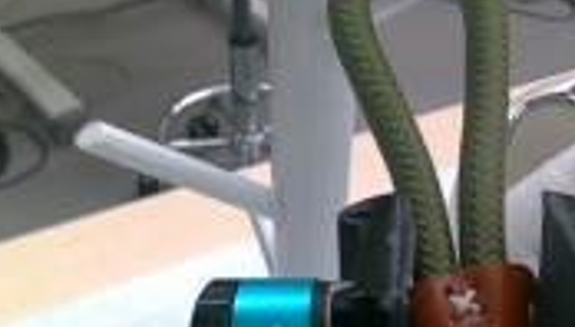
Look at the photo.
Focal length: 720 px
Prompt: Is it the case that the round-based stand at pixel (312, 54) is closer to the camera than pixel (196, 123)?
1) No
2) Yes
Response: 2

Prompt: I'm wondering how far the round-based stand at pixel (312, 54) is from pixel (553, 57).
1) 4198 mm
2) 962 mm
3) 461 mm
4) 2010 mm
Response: 4

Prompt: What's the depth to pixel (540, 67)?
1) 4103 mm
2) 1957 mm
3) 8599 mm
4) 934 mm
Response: 2

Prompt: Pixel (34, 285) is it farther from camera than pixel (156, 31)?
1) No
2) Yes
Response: 1

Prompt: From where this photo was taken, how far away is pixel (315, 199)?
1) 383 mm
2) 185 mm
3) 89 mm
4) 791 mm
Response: 2

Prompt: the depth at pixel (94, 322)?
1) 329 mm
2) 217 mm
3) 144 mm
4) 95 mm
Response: 1

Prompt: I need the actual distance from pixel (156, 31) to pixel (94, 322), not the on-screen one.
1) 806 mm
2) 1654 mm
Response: 2

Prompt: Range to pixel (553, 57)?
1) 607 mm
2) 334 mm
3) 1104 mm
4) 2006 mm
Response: 4

